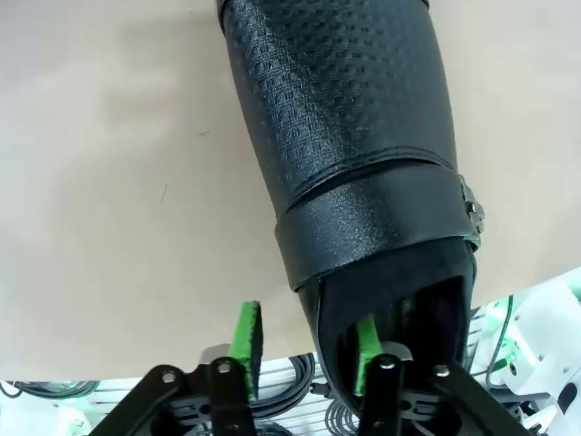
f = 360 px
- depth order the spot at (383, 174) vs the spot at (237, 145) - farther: the spot at (237, 145)
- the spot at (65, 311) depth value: 8 inches
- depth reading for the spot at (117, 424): 3 inches
